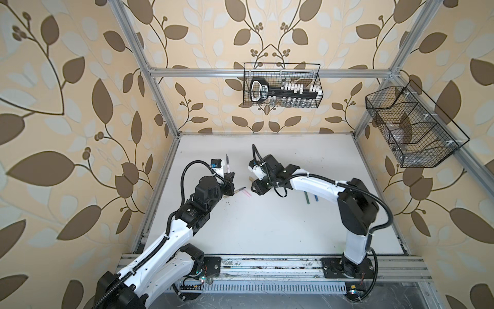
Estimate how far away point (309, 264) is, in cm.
76.2
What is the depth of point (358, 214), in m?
0.480
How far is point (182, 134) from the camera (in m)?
1.246
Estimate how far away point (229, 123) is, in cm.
119.8
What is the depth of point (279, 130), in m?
1.247
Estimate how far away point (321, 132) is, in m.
1.251
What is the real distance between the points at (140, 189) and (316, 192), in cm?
80.4
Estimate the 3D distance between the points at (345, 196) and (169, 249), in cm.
46.8
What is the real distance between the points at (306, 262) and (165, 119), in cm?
105.7
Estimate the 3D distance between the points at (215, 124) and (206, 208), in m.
0.719
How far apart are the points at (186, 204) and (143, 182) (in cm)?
46.8
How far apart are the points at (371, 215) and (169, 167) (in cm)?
100.0
